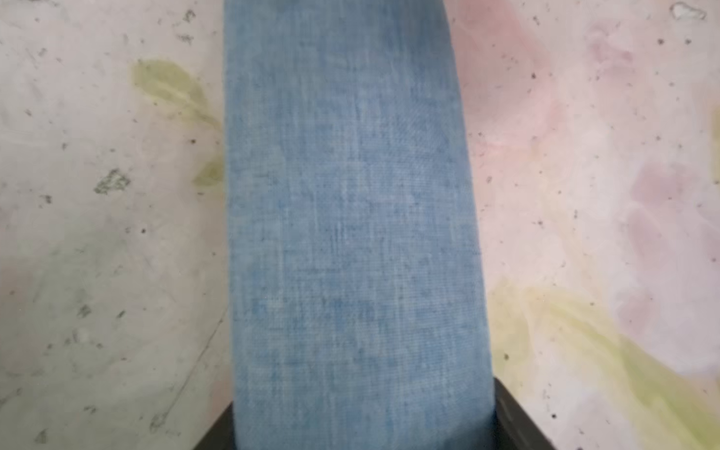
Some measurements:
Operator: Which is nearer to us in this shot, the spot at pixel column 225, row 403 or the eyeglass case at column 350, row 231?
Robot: The eyeglass case at column 350, row 231 is in front.
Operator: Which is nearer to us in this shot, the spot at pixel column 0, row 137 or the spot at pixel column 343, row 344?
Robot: The spot at pixel column 343, row 344 is in front.
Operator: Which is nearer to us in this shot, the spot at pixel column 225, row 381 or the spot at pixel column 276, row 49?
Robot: The spot at pixel column 276, row 49 is in front.
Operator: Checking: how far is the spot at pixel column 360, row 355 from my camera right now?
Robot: Maybe 7 centimetres.
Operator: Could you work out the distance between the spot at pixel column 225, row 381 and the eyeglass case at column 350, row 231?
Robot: roughly 6 centimetres
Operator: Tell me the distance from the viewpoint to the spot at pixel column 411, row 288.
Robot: About 7 centimetres.
